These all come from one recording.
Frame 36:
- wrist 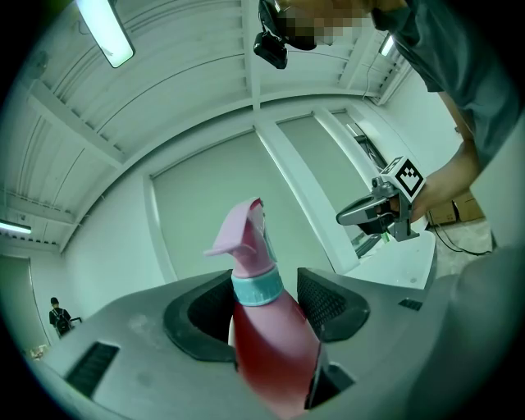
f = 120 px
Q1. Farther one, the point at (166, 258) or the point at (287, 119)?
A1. The point at (287, 119)

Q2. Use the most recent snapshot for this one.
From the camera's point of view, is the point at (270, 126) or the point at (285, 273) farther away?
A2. The point at (270, 126)

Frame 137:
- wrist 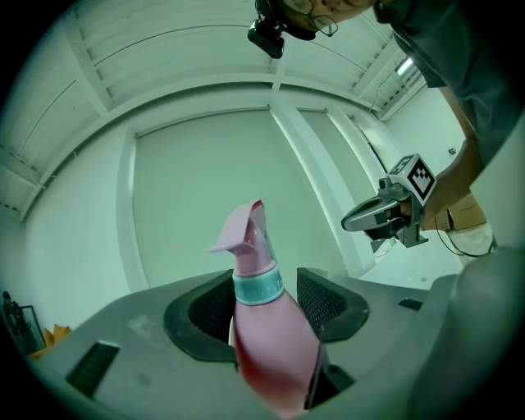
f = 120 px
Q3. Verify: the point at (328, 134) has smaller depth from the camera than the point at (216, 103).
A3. No

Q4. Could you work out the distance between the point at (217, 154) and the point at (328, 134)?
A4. 1.44 m

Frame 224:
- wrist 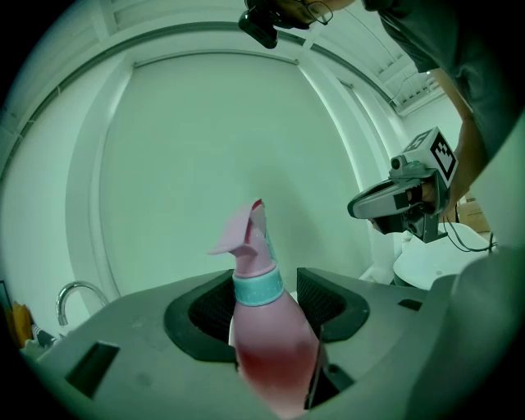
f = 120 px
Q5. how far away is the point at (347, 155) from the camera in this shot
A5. 0.77 m

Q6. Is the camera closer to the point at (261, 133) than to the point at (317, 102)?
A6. Yes

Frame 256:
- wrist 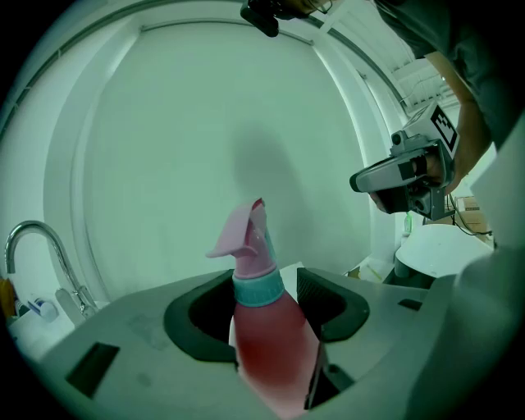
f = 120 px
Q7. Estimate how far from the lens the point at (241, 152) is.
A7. 0.42 m

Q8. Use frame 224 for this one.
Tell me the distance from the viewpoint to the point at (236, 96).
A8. 0.56 m

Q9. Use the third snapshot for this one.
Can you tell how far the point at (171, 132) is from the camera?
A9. 0.44 m

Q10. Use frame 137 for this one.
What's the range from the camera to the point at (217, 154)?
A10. 0.97 m

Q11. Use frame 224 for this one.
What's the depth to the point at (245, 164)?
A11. 0.53 m

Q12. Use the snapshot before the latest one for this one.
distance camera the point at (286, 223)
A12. 0.55 m

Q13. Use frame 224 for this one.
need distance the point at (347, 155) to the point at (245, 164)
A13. 0.77 m

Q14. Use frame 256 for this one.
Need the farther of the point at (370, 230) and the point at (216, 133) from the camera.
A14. The point at (370, 230)

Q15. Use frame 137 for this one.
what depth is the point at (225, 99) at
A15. 1.01 m

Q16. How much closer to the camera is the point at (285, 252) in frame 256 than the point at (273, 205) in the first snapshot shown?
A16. 0.80 m

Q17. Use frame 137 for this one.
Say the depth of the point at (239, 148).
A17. 1.04 m

